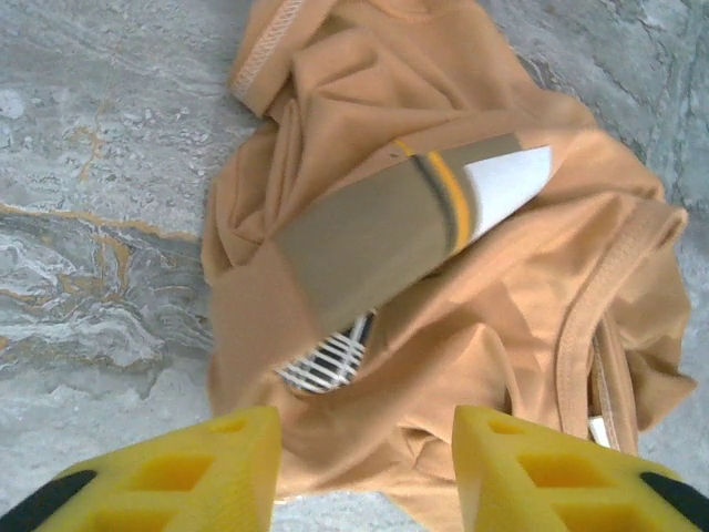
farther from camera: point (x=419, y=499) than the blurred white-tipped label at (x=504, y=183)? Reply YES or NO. YES
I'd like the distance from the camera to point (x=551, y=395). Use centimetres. approx. 19.8 cm
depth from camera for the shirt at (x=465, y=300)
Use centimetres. approx. 17.4 cm
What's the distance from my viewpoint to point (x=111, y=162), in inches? approx. 6.5 in
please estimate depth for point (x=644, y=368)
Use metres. approx. 0.242 m
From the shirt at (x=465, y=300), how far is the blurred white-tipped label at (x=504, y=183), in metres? approx. 0.051 m
